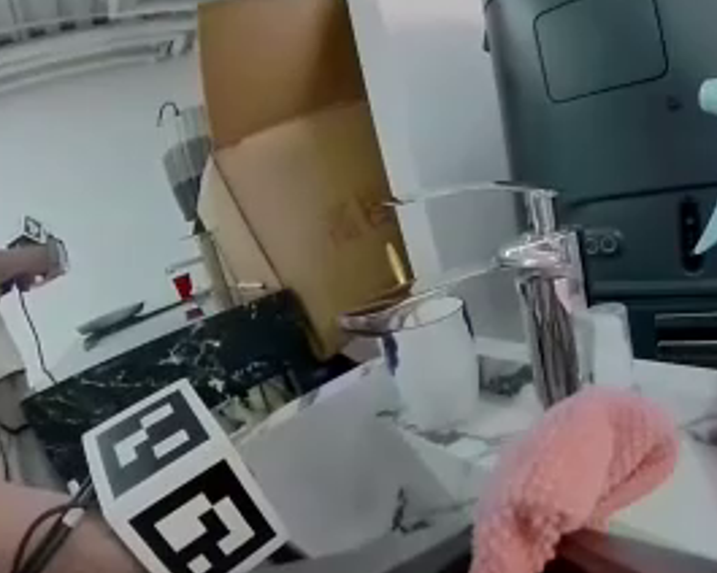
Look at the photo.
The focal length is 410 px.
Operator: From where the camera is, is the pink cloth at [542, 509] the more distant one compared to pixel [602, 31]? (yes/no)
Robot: no
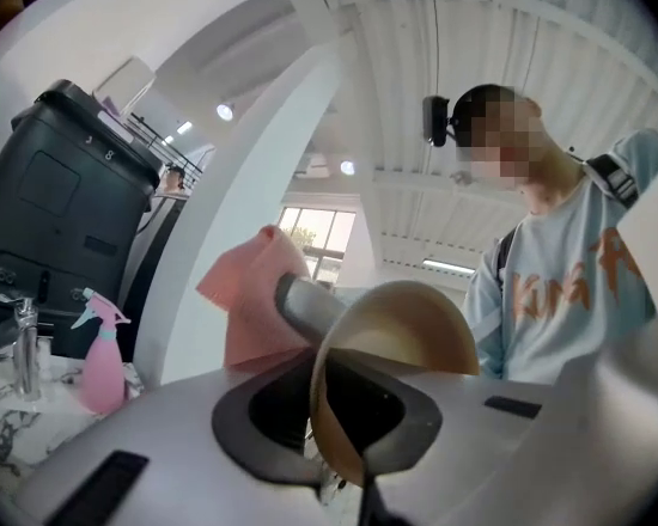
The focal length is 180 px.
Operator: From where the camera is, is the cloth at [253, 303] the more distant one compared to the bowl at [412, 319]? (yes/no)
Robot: no
